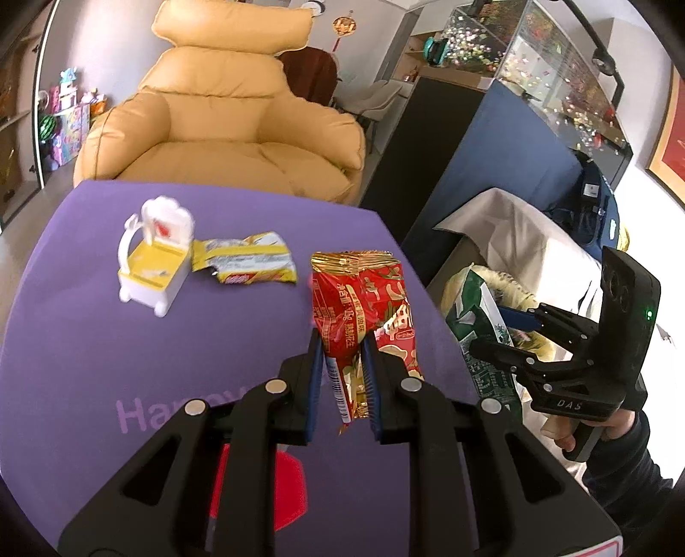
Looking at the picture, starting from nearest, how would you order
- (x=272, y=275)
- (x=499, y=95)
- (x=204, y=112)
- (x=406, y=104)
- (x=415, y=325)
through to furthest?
(x=272, y=275) → (x=415, y=325) → (x=499, y=95) → (x=204, y=112) → (x=406, y=104)

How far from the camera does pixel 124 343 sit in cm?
16.0

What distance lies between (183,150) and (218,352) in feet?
1.814

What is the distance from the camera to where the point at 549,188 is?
2.126ft

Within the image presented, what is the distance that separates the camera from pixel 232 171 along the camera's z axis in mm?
506

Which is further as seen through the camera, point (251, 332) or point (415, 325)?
point (415, 325)

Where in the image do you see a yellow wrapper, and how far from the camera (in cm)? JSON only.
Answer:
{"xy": [244, 264], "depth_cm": 24.8}

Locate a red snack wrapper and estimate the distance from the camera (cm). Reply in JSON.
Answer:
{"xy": [364, 309], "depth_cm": 10.8}

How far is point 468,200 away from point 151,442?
0.786 meters

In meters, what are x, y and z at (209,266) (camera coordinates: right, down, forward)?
(-0.125, -0.007, 0.231)

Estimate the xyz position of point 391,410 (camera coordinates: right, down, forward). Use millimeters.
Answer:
(15, 40, 69)

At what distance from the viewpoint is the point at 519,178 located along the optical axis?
61.8 centimetres

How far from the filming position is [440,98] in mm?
632

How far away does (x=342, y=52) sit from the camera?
2.964m

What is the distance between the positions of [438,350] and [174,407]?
29.0 centimetres

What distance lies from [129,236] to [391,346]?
21.5 centimetres

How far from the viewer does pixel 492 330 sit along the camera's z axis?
0.169 metres

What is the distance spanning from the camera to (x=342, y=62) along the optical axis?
306.5cm

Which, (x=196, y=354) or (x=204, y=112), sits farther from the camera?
(x=204, y=112)
